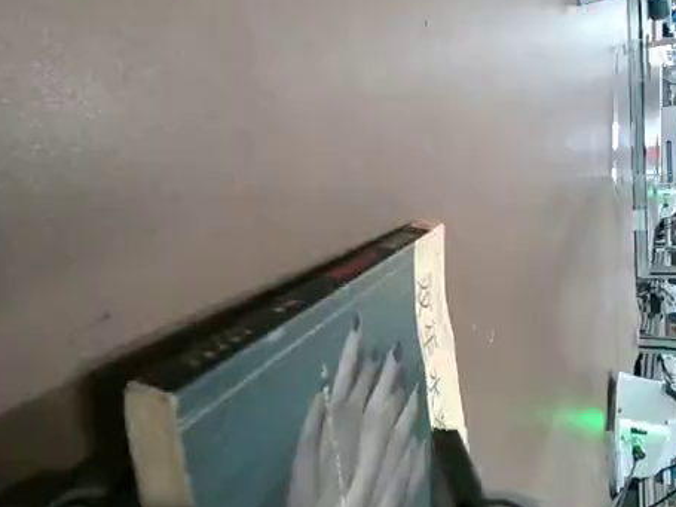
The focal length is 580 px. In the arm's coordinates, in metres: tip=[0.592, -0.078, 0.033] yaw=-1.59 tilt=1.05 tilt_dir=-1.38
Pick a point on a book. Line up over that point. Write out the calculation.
Book: at (308, 387)
Going straight down, the gripper lands at: (300, 446)
Error right in the picture ~ 0.006 m
Error up in the picture ~ 0.016 m
Picture right, in the arm's axes = (cos(yaw), sin(yaw)) = (cos(-1.59), sin(-1.59)) = (-0.019, -1.000)
Picture up, in the arm's axes = (-sin(yaw), cos(yaw)) = (1.000, -0.019)
Move = error right * picture right + error up * picture up = 0.006 * (-0.019, -1.000) + 0.016 * (1.000, -0.019) = (0.016, -0.006) m
Target = tip + move = (0.592, -0.078) + (0.016, -0.006) = (0.608, -0.084) m
Length of the move = sqrt(0.016**2 + (-0.006)**2) = 0.017 m
Lined up before moving (within 0.02 m)? 0.017 < 0.02, so yes
